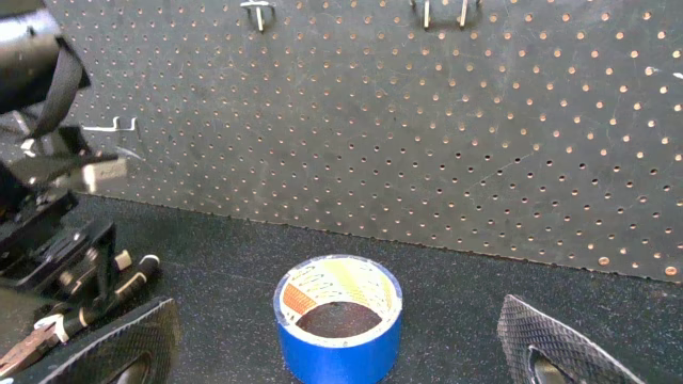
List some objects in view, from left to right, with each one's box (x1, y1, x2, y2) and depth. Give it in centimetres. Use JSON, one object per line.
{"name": "pliers", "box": [0, 255, 160, 379], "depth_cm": 27.9}
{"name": "black pegboard", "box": [48, 0, 683, 282], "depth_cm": 29.9}
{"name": "blue tape roll", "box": [273, 255, 402, 384], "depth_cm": 22.6}

